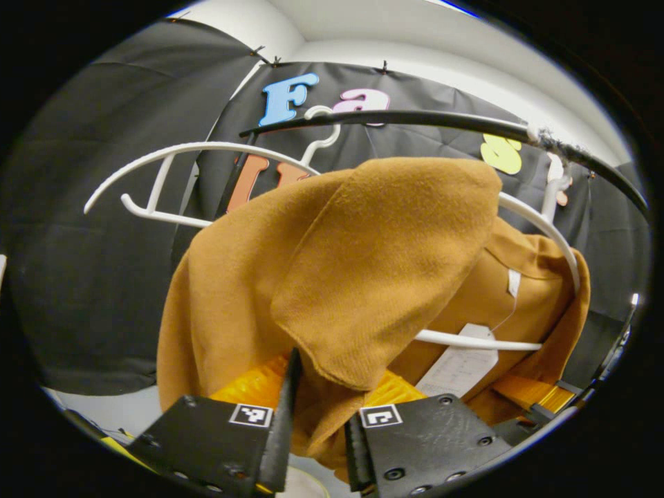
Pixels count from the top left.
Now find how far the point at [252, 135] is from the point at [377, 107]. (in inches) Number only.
21.4

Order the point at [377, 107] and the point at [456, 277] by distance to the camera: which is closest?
point at [456, 277]

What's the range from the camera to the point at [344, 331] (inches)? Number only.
3.0

